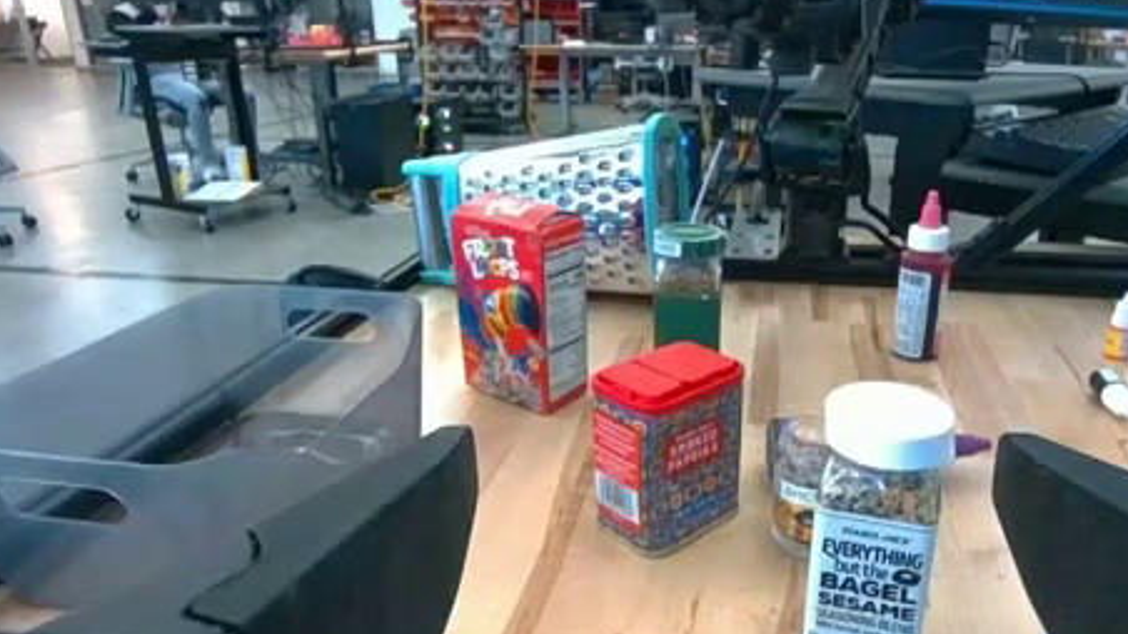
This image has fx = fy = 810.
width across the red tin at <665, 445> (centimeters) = 7.4
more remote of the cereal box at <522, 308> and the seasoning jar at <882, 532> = cereal box
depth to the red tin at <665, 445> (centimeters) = 38.1
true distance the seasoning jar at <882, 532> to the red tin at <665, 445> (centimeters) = 11.4
